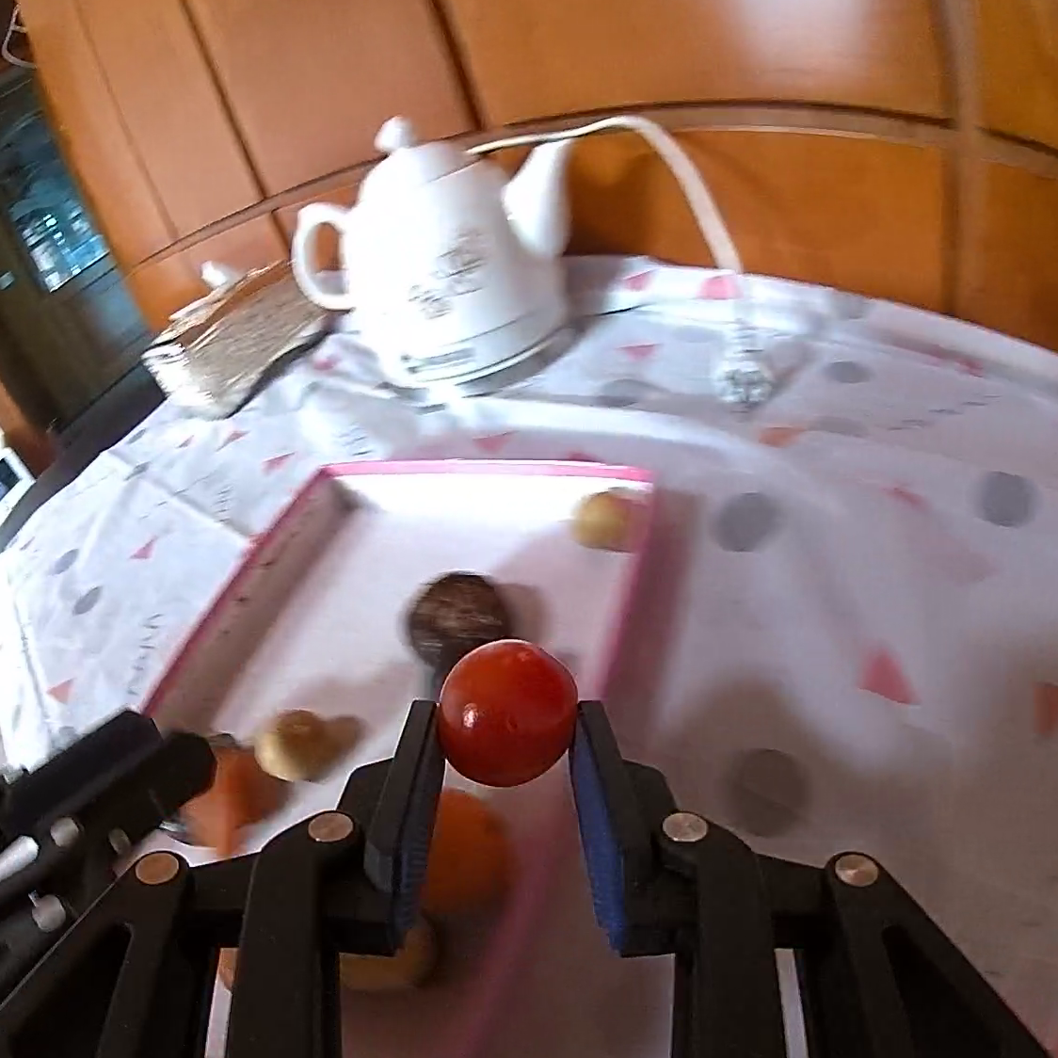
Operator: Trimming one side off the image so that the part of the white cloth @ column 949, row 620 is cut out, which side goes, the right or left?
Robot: right
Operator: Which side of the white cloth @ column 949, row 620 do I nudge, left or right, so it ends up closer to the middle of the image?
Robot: right
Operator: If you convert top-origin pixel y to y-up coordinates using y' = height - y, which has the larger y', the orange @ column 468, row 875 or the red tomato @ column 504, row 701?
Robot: the red tomato
